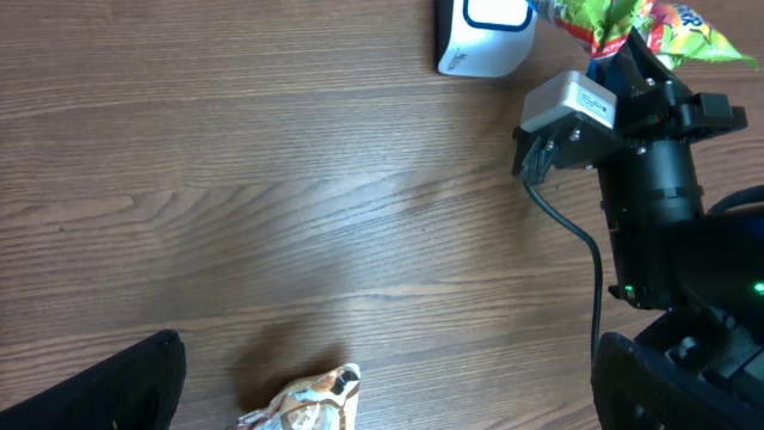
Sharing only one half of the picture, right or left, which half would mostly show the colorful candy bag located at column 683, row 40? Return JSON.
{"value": "right"}
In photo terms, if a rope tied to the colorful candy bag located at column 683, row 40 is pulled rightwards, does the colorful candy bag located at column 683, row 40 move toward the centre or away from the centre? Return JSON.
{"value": "away from the centre"}
